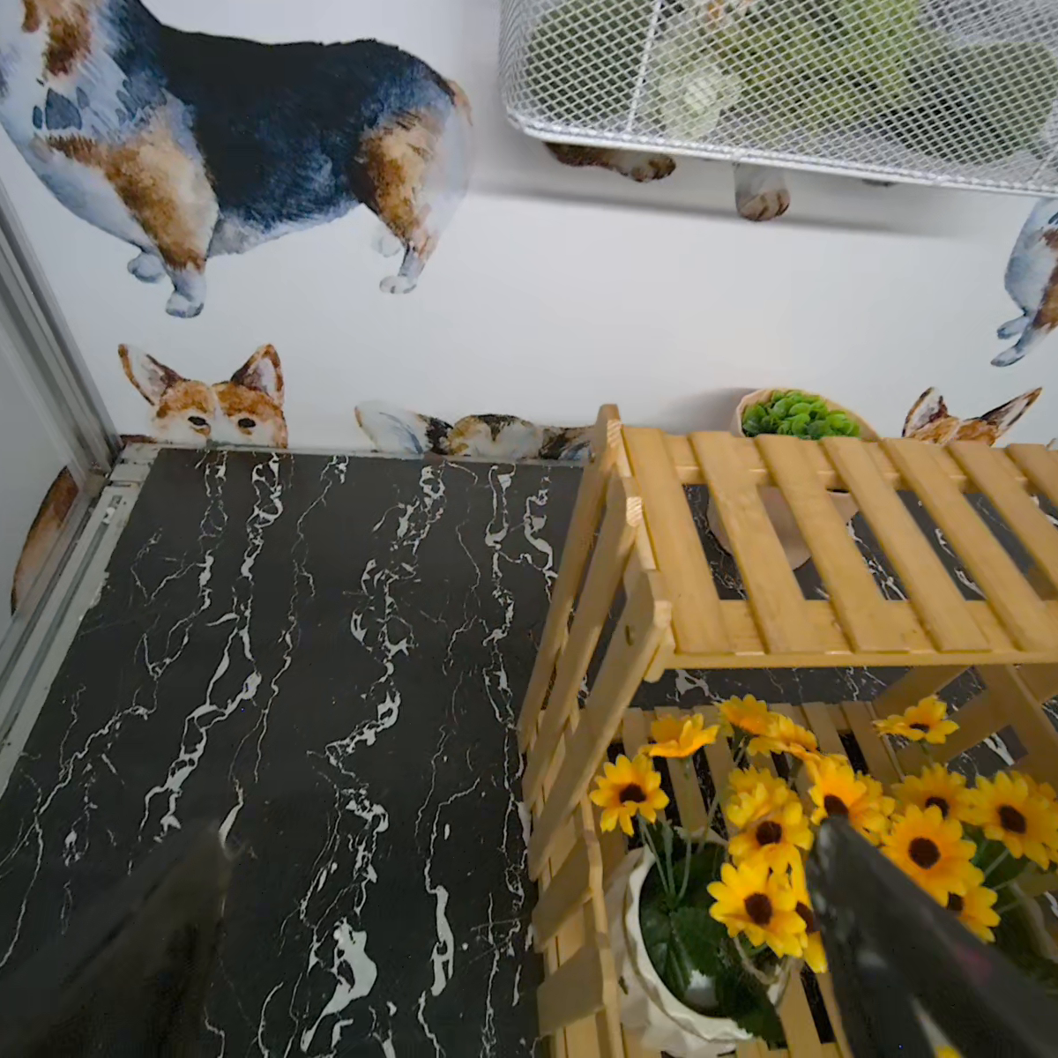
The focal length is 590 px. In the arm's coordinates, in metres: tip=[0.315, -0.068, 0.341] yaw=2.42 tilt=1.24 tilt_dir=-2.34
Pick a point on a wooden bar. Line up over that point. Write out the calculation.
Wooden bar: at (935, 592)
Spot straight below the gripper: (436, 1049)
Offset right in the picture ≈ 0.151 m
Offset up in the picture ≈ 0.094 m
Picture right, in the arm's axes = (cos(yaw), sin(yaw)) = (cos(2.42), sin(2.42)) = (-0.751, 0.661)
Picture up, in the arm's axes = (-sin(yaw), cos(yaw)) = (-0.661, -0.751)
Move = offset right · picture right + offset up · picture up = 0.151 · (-0.751, 0.661) + 0.094 · (-0.661, -0.751) = (-0.176, 0.029) m
Target = tip + move = (0.315, -0.068) + (-0.176, 0.029) = (0.139, -0.039) m
Distance to move = √((-0.176)² + 0.029²) = 0.178 m
Lined up before moving (within 0.02 m)? 0.178 ≥ 0.02, so no
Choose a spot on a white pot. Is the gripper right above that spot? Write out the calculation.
White pot: at (670, 1026)
Spot straight below the gripper: (436, 1049)
Offset right in the picture ≈ 0.102 m
Offset up in the picture ≈ 0.001 m
Picture right, in the arm's axes = (cos(yaw), sin(yaw)) = (cos(2.42), sin(2.42)) = (-0.751, 0.661)
Picture up, in the arm's axes = (-sin(yaw), cos(yaw)) = (-0.661, -0.751)
Move = offset right · picture right + offset up · picture up = 0.102 · (-0.751, 0.661) + 0.001 · (-0.661, -0.751) = (-0.077, 0.067) m
Target = tip + move = (0.315, -0.068) + (-0.077, 0.067) = (0.238, -0.001) m
Distance to move = √((-0.077)² + 0.067²) = 0.102 m
Lined up (within 0.02 m)? 0.102 ≥ 0.02, so no
